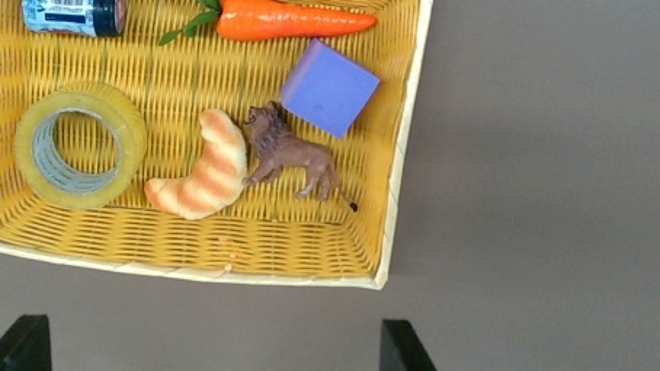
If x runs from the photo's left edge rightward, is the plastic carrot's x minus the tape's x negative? no
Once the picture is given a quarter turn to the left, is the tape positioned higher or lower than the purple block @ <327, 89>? lower
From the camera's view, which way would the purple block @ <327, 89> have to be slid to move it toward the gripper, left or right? left
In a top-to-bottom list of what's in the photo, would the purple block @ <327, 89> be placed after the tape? no
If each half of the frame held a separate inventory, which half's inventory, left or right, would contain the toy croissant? left
